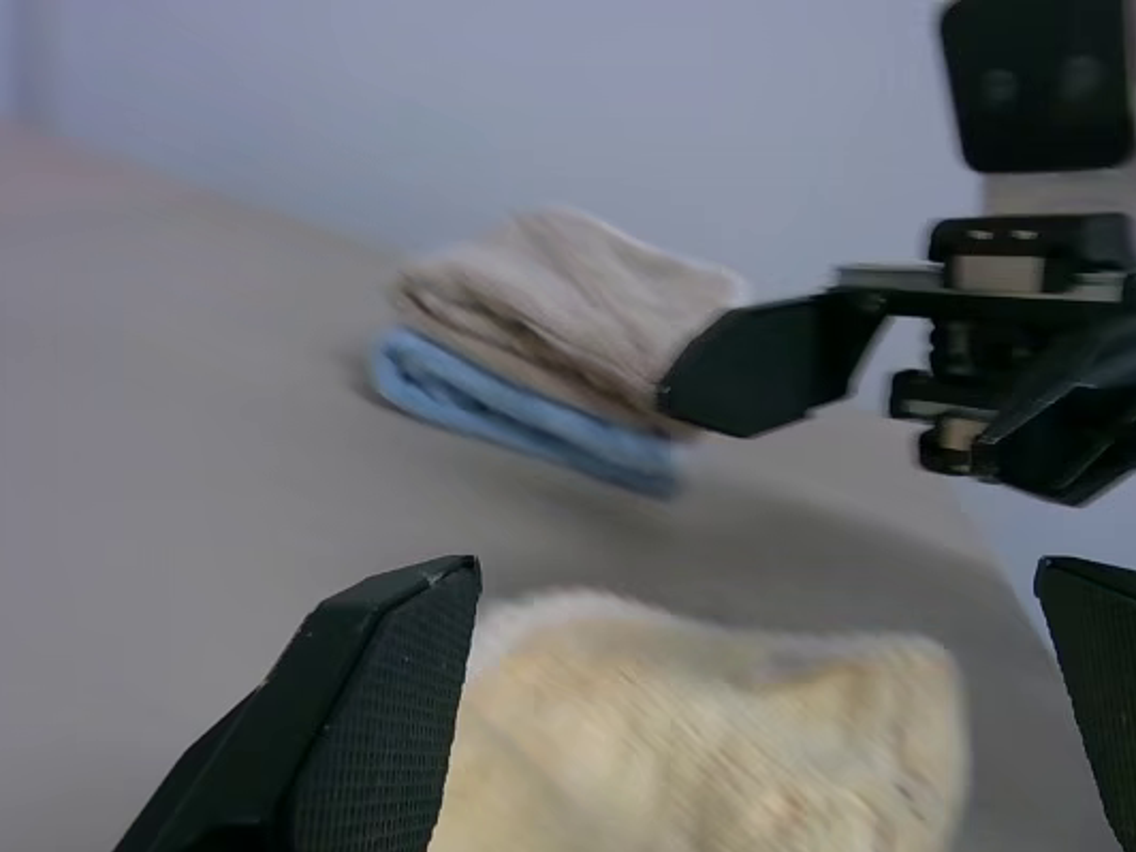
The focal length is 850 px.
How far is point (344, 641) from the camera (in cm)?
7.2
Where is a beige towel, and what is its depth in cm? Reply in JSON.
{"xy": [564, 304], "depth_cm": 36.0}
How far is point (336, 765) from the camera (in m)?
0.065
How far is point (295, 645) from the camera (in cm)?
7.3
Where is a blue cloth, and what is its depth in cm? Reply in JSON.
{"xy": [421, 379], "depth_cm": 37.3}
